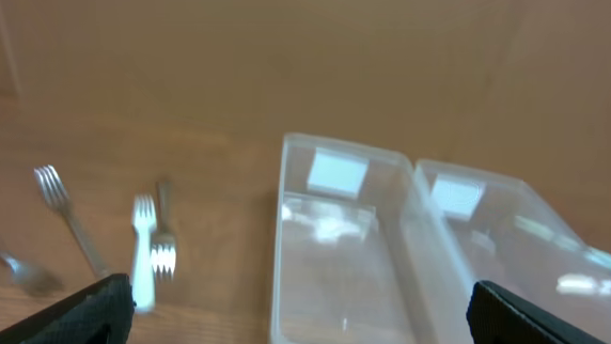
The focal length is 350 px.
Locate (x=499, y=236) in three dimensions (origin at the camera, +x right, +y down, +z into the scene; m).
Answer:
(0.313, 0.105, 0.561)

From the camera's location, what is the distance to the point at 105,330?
83mm

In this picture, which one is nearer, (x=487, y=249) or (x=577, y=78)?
(x=487, y=249)

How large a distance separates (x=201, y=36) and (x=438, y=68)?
404 millimetres

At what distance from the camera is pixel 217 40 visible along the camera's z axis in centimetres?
55.9

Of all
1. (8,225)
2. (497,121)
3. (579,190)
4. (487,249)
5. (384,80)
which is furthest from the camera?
(579,190)

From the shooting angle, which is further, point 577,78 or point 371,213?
point 577,78

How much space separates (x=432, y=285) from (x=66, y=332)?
0.408 metres

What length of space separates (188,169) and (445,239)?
378 mm

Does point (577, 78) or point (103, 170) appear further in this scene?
point (577, 78)

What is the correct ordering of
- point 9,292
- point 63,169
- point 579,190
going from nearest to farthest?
point 9,292
point 63,169
point 579,190

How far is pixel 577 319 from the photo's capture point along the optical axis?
45.8 cm

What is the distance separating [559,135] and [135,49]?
0.803 meters

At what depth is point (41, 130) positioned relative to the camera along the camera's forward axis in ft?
1.740

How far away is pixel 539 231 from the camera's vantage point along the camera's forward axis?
0.479m

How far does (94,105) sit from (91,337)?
2.130 ft

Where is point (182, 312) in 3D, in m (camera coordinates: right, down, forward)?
(-0.122, 0.139, 0.342)

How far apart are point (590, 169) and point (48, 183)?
0.977 meters

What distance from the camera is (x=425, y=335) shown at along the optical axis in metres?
0.384

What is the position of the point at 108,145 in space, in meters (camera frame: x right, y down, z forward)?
(-0.310, -0.041, 0.539)

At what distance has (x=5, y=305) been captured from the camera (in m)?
0.308

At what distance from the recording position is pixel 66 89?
1.956 feet

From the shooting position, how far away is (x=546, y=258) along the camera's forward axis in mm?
473
